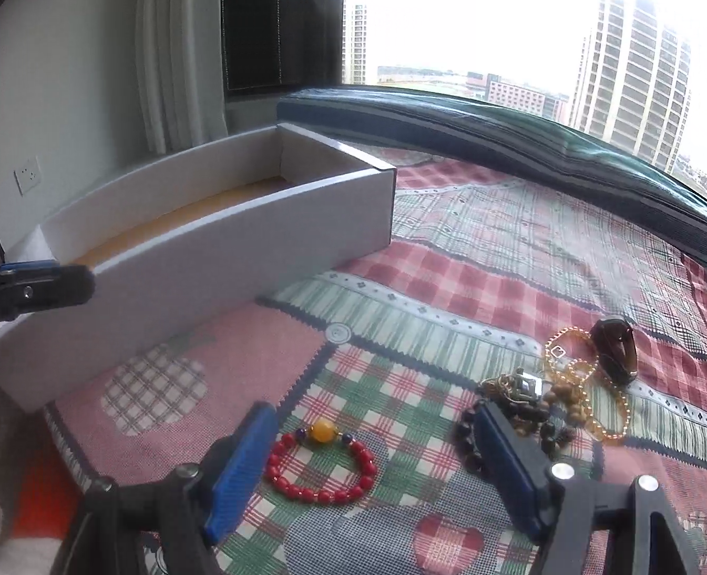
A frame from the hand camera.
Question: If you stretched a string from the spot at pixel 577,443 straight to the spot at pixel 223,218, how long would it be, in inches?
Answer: 13.4

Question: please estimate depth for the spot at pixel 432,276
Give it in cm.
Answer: 34.2

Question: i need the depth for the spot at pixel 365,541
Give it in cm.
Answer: 15.1

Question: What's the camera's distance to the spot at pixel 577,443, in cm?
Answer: 18.5

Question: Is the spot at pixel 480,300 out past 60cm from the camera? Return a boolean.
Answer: false

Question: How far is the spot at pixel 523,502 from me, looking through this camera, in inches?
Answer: 2.4

